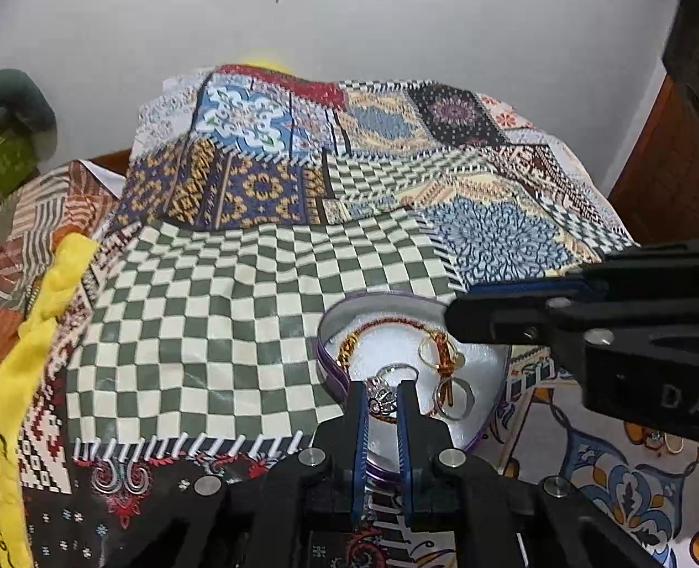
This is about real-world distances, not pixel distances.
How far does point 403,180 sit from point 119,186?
629 millimetres

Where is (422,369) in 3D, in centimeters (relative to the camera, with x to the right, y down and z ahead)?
(3.6, 4.2, 16.1)

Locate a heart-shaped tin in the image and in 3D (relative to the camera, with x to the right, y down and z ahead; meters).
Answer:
(481, 387), at (0.063, 0.050, 0.150)

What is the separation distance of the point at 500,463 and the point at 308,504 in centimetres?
11.3

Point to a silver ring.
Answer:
(384,390)

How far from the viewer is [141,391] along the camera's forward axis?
0.15 meters

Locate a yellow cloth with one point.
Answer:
(25, 359)

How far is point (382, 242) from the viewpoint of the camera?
0.26 metres

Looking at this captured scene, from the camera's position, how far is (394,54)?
106.9 centimetres

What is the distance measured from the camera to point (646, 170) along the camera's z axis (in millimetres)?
1292

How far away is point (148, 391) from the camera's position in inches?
6.13

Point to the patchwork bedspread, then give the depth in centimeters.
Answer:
(229, 337), 18.4 centimeters

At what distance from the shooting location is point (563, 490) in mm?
55

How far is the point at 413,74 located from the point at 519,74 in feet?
1.63

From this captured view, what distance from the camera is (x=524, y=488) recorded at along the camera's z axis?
6.0 centimetres

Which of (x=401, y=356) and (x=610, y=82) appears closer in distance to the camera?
(x=401, y=356)

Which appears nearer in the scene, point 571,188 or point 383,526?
point 383,526

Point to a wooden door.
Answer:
(677, 172)

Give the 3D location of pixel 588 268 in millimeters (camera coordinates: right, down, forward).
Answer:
(91, -7, 107)

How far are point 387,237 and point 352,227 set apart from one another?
0.04 meters

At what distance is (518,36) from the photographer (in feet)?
3.32

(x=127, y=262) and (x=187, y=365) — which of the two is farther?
(x=127, y=262)
